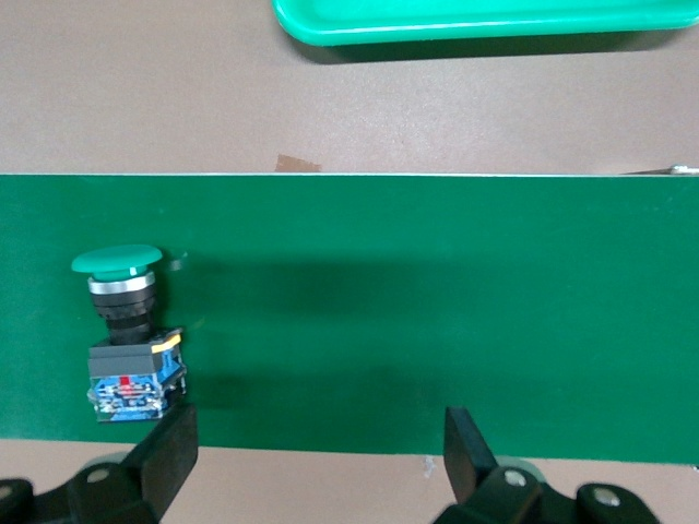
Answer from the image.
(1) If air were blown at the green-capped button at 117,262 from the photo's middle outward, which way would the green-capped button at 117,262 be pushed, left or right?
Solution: left
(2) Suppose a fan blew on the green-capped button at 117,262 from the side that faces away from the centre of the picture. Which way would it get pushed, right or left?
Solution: right
